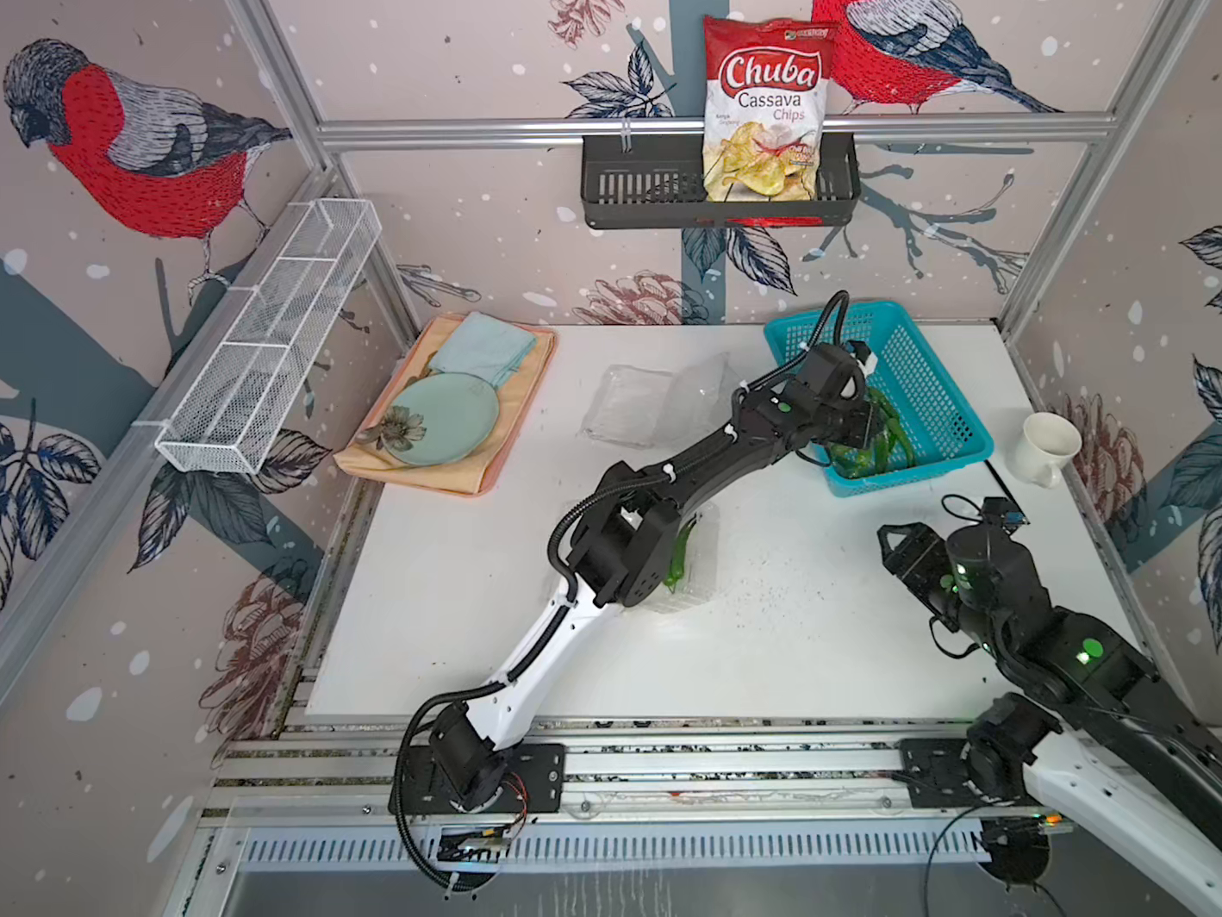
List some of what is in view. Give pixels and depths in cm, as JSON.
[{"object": "white ceramic mug", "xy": [1047, 439], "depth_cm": 96.4}, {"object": "Chuba cassava chips bag", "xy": [763, 138], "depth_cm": 87.4}, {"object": "pale green round plate", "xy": [458, 413], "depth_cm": 108.6}, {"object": "black wire shelf basket", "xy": [626, 186], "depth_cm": 94.9}]
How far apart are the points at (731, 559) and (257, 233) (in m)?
0.805
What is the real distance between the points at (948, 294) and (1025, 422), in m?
0.345
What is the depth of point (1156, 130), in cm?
91.8
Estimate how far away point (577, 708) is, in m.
0.815
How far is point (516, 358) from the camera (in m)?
1.160
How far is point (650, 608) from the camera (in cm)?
86.3
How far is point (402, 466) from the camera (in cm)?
101.5
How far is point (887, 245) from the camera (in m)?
1.141
